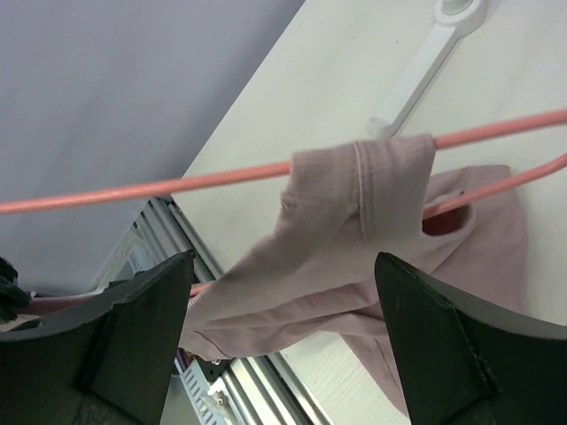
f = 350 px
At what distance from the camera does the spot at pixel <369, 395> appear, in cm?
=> Roughly 36.9 centimetres from the viewpoint.
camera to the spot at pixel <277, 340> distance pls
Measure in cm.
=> I'd say 38.3 centimetres.
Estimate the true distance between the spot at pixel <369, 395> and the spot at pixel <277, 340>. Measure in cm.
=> Best guess: 11.4 centimetres.
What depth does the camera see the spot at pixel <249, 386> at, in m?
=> It's about 0.459 metres away.
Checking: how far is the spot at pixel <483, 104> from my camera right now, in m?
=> I'd estimate 0.391 metres.
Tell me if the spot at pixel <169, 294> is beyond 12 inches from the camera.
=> No.
